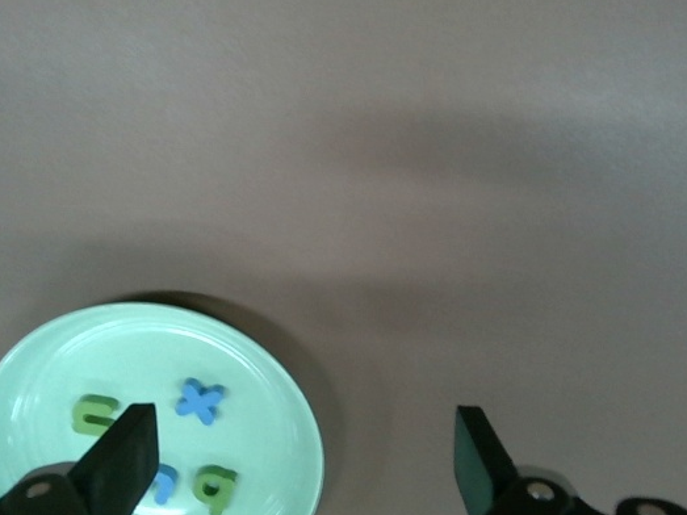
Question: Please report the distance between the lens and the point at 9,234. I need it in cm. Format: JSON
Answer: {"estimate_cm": 28.3}

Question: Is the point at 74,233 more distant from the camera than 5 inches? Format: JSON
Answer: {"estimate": true}

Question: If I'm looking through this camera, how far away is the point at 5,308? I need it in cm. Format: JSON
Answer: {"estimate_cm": 29.5}

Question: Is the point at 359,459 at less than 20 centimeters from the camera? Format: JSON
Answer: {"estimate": false}

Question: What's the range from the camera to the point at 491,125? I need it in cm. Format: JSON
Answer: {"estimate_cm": 27.3}

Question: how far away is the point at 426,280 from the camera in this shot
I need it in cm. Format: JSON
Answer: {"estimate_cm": 29.8}

